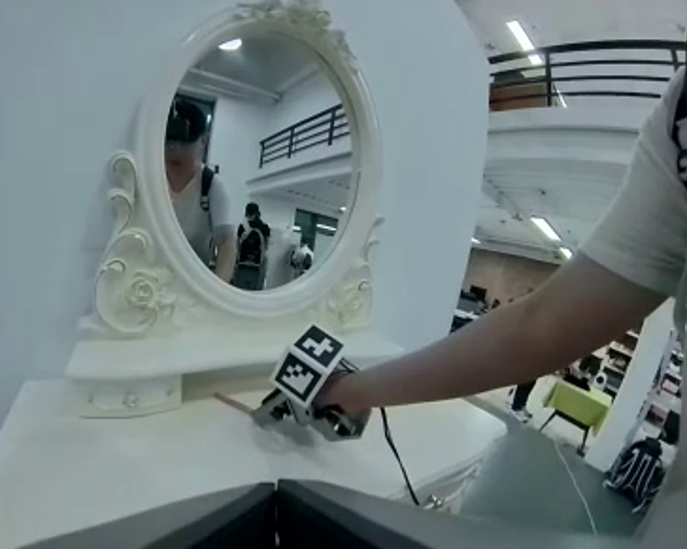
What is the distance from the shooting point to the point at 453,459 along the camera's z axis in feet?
1.483

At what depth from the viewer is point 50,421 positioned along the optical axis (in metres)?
0.248

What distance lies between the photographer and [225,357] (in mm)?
452

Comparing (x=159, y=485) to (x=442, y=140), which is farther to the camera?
(x=442, y=140)

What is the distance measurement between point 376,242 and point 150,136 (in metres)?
0.567

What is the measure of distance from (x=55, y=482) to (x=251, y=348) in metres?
0.397

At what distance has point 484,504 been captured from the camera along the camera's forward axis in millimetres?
1320

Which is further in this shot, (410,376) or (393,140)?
(393,140)

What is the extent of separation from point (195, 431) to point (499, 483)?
2.077m

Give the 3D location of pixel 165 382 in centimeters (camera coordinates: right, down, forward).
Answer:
(-27.8, 16.3, 36.8)

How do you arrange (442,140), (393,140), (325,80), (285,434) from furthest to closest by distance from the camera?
1. (442,140)
2. (393,140)
3. (325,80)
4. (285,434)

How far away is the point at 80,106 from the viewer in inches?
13.90

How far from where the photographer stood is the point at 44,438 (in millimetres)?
214

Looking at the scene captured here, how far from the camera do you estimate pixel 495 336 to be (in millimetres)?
293

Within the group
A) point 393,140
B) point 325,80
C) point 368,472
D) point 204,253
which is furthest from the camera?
point 393,140

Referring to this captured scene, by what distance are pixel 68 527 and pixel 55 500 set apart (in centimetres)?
4.5

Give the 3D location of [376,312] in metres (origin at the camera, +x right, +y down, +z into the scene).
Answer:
(0.098, 0.108, 0.850)

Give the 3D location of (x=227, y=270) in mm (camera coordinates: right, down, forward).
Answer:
(-234, -14, 559)

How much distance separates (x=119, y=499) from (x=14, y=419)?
25.8 cm

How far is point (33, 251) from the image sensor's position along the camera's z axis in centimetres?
32.7

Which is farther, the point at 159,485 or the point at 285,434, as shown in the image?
the point at 285,434

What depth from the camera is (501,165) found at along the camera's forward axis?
325.9 centimetres

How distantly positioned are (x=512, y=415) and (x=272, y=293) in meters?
3.275
